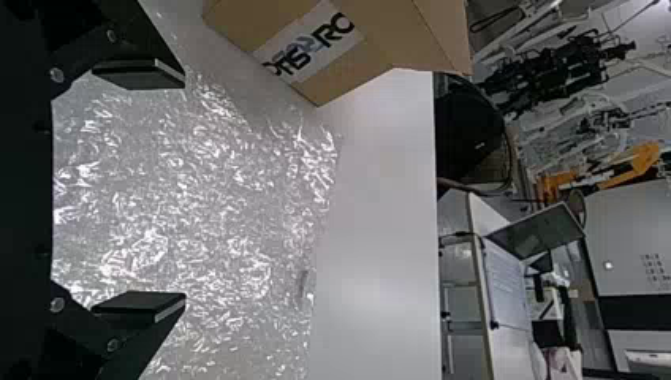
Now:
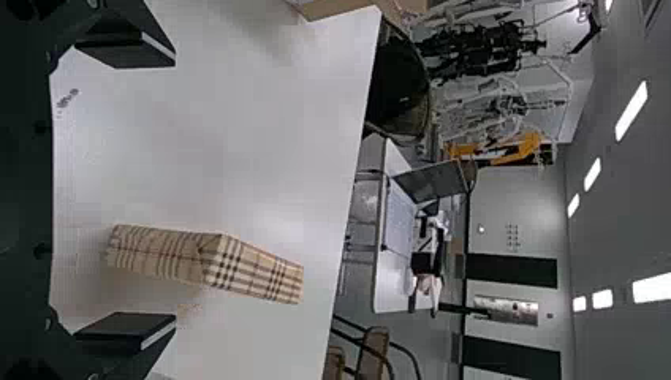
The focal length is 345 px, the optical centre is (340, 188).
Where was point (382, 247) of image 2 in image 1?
[492, 325]
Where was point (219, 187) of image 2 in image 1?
[252, 338]
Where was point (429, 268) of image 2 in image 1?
[560, 339]
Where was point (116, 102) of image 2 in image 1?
[88, 269]
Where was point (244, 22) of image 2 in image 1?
[264, 121]
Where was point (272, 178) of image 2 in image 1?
[329, 297]
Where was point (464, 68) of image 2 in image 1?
[539, 95]
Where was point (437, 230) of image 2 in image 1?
[558, 289]
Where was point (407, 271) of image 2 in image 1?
[531, 347]
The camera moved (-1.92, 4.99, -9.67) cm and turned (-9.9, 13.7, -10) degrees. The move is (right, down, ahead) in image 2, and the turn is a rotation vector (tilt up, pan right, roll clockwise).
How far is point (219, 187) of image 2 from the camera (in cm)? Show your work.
Match in image 1: (252, 338)
Lens distortion: small
With the camera's turn undone = (252, 338) rotated by (9.9, -13.7, 10) degrees = (143, 258)
Shift in x = 143 − 219 = -76 px
Pixels from centre = 143 − 340 = -197 px
Depth = (focal length × move right − pixels from centre × move ahead) ÷ shift = (345 × (-1.92) − (-197) × (-9.67)) ÷ (-76) = (-662.4 − 1904.99) ÷ (-76) = -2567.39 ÷ (-76) = 33.8 cm
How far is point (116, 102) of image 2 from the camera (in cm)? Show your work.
Match in image 1: (88, 269)
Lens distortion: small
With the camera's turn undone = (88, 269) rotated by (9.9, -13.7, 10) degrees = (-70, 157)
Shift in x = -70 − 116 = -186 px
Pixels from centre = -70 − 340 = -410 px
Depth = (focal length × move right − pixels from centre × move ahead) ÷ shift = (345 × (-1.92) − (-410) × (-9.67)) ÷ (-186) = (-662.4 − 3964.7) ÷ (-186) = -4627.1 ÷ (-186) = 24.9 cm
